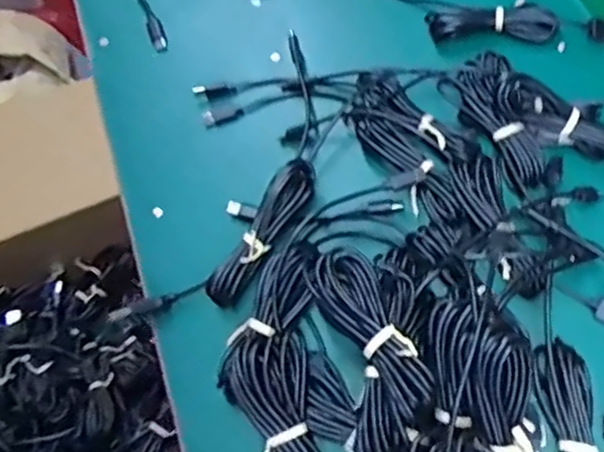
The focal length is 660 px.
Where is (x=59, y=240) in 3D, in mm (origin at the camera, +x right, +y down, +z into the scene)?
(-261, 10, 809)

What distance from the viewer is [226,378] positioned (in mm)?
376

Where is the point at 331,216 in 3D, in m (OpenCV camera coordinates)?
(0.019, -0.007, 0.401)

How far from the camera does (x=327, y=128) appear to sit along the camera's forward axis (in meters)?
0.430

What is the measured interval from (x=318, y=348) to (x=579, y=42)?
27.2 centimetres

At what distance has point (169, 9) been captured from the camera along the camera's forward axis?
49.4 centimetres

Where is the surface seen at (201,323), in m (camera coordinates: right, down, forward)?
(-0.054, 0.053, 0.407)

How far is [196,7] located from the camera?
0.490 m

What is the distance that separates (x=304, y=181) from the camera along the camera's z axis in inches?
15.90

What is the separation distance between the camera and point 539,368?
355mm

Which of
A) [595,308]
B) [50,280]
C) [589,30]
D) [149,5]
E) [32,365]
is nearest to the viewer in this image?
[595,308]

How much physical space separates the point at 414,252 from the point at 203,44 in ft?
0.721

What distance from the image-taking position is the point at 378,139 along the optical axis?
424 mm

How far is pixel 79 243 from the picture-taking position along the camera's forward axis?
824 millimetres

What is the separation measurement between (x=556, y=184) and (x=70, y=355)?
0.573m

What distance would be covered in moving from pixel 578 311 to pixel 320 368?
0.149 m

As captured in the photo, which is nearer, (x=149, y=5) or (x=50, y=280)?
(x=149, y=5)

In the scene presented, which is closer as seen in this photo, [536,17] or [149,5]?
[536,17]

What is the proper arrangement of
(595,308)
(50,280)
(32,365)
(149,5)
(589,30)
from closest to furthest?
(595,308)
(589,30)
(149,5)
(32,365)
(50,280)

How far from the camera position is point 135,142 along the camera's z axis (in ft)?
1.515

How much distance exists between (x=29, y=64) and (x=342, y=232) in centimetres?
94.8

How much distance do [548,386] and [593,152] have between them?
0.149 meters
